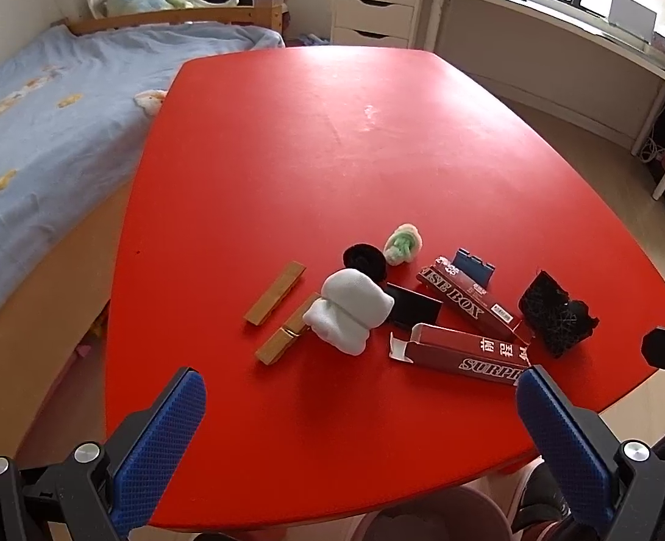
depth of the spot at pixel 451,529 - 47.7 cm.
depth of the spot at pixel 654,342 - 11.3 cm.
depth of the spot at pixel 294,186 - 34.4 cm.
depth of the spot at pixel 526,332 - 23.2 cm.
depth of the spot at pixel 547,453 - 8.1 cm.
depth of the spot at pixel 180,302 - 25.3 cm.
